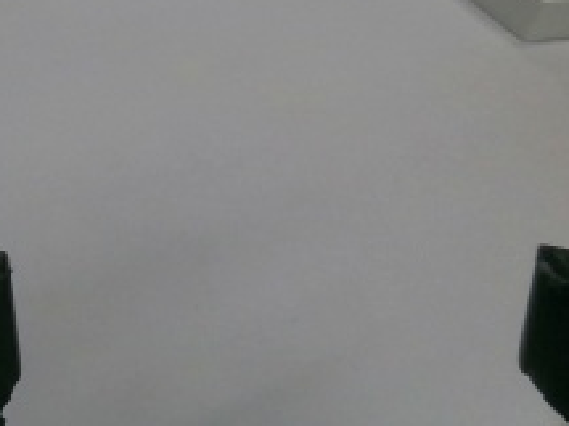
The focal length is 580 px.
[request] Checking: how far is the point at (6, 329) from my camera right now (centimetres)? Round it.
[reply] 8 cm
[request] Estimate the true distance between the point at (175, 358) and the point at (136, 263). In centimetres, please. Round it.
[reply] 4 cm
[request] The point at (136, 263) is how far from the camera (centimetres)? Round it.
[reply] 19 cm
